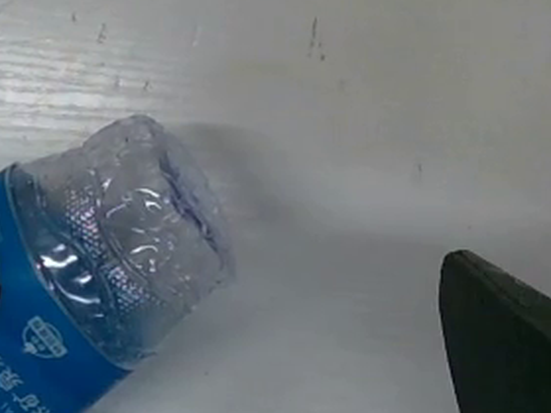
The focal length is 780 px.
the blue-labelled bottle seen at 113,252 distance from lens = 200 mm
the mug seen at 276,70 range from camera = Mug not found
